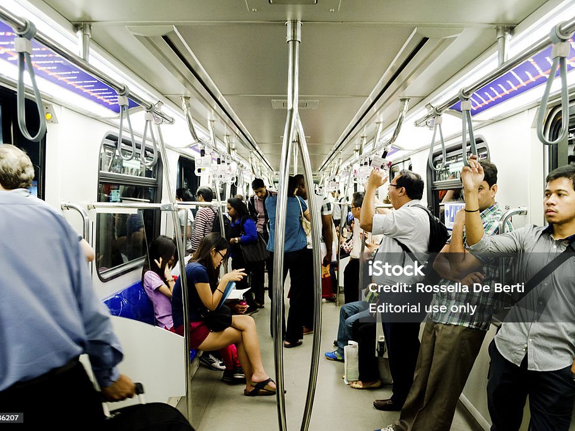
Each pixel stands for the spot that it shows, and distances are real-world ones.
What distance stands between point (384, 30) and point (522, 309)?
4.55 feet

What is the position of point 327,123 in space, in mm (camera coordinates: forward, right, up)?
(3036, 320, 733)

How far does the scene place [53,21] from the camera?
4.60ft

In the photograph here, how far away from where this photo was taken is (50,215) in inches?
45.2

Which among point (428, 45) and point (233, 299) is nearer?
point (428, 45)

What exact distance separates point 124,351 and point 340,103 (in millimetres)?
1859

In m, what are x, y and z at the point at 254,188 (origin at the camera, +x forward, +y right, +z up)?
(3.14, -0.27, 0.22)

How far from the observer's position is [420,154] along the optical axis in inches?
178

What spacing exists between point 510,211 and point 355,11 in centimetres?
164

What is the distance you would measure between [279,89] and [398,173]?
1049 mm

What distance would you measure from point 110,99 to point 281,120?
3.95 ft

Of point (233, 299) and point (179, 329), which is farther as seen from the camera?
point (233, 299)

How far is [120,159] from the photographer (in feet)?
11.0

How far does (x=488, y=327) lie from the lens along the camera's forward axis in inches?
81.2

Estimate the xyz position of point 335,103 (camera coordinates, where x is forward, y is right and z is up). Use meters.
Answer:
(2.44, 0.31, 0.72)

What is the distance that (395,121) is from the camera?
312cm

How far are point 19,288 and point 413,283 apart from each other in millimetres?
2179

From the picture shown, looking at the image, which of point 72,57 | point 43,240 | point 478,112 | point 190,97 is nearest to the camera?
point 43,240

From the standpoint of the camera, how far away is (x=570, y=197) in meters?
1.60

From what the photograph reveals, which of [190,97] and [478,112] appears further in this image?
[478,112]

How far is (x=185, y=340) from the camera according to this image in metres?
2.10

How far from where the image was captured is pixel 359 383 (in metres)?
3.05

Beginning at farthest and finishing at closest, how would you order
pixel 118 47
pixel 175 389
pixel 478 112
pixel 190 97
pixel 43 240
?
pixel 478 112 > pixel 190 97 > pixel 175 389 > pixel 118 47 > pixel 43 240
